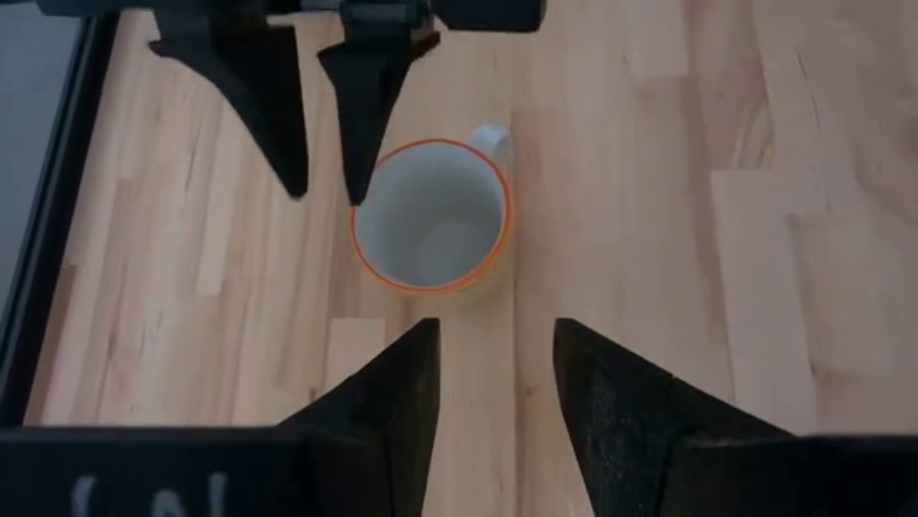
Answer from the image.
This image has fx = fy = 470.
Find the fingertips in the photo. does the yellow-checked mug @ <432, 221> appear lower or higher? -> In the photo, the yellow-checked mug @ <432, 221> appears higher than the fingertips.
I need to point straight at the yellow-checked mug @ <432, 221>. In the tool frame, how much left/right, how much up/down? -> Shift 1.3 in left and 1.1 in down.
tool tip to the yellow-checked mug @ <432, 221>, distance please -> About 8.8 in straight-line.
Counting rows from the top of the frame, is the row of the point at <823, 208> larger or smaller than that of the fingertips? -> The row number is smaller for the point at <823, 208>.
